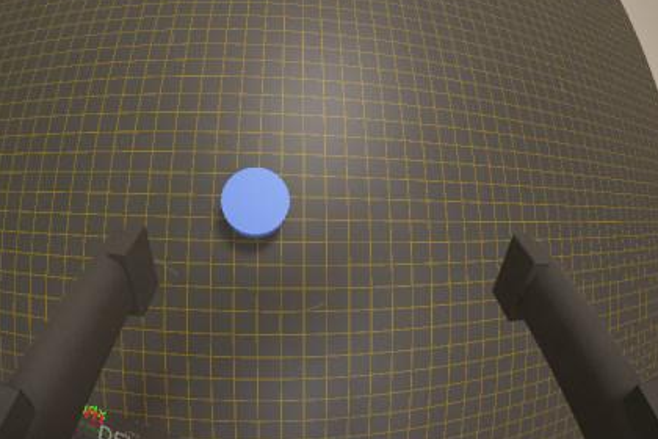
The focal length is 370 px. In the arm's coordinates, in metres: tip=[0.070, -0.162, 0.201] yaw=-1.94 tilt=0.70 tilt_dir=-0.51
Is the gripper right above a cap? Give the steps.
Cap: pixel (256, 203)
Where the gripper would land if lowered straight down: (291, 273)
Offset right in the picture: about -0.024 m
Offset up in the picture: about 0.039 m
Picture right, in the arm's axes = (cos(yaw), sin(yaw)) = (cos(-1.94), sin(-1.94)) = (-0.361, -0.933)
Picture up, in the arm's axes = (-sin(yaw), cos(yaw)) = (0.933, -0.361)
Move = offset right * picture right + offset up * picture up = -0.024 * (-0.361, -0.933) + 0.039 * (0.933, -0.361) = (0.045, 0.008) m
Goal = tip + move = (0.070, -0.162) + (0.045, 0.008) = (0.115, -0.154) m
Length of the move = sqrt(0.045^2 + 0.008^2) = 0.046 m
Lined up (within 0.02 m)? 0.046 >= 0.02, so no
